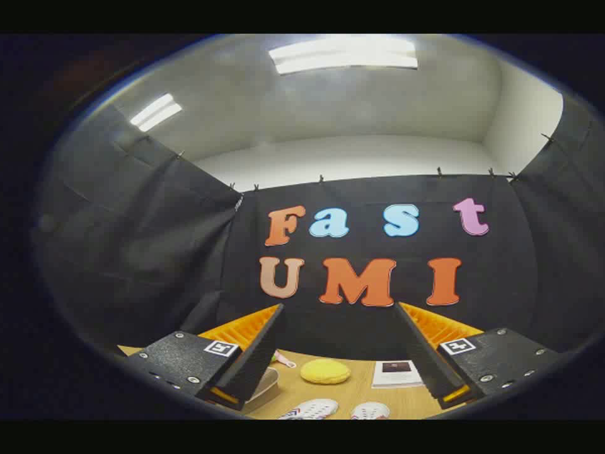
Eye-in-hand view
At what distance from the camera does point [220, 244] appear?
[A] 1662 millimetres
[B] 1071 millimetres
B

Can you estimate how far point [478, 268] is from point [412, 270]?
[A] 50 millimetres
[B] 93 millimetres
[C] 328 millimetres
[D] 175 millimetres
C

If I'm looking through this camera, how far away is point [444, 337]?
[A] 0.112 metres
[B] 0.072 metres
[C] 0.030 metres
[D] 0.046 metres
B

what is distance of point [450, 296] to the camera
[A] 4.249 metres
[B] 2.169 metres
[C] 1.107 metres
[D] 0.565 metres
D

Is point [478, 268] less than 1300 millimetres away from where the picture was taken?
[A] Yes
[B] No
A

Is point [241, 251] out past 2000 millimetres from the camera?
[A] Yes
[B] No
B

